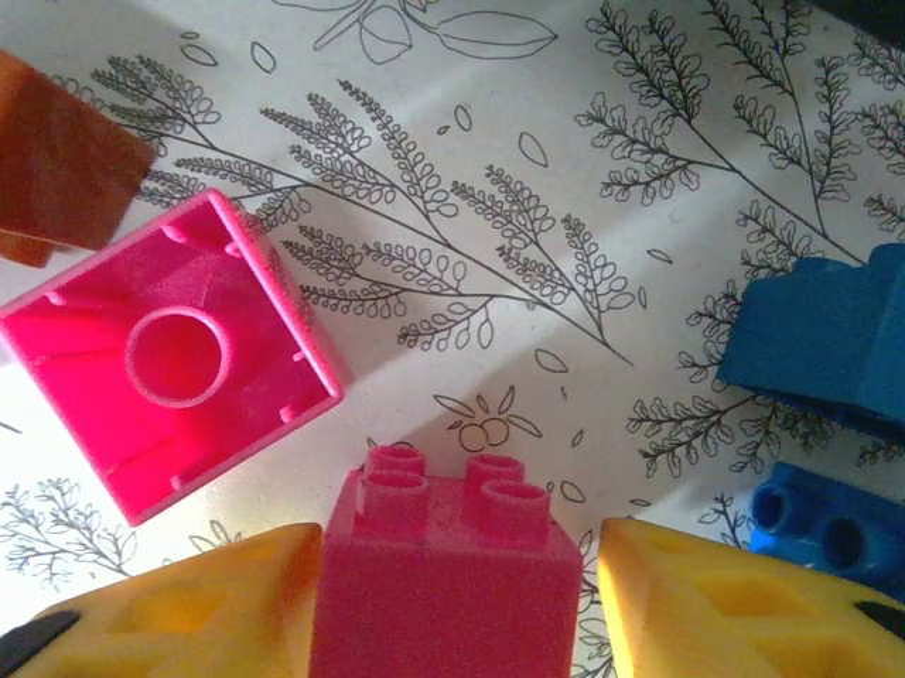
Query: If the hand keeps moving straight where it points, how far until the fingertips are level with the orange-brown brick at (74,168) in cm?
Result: 0.7 cm
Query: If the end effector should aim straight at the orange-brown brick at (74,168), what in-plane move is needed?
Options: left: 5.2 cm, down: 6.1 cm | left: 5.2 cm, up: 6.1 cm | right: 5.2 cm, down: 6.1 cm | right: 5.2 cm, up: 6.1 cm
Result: left: 5.2 cm, up: 6.1 cm
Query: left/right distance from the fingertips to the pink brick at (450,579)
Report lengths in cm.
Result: left: 0.2 cm
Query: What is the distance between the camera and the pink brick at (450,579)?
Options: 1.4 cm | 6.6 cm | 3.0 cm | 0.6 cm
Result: 6.6 cm
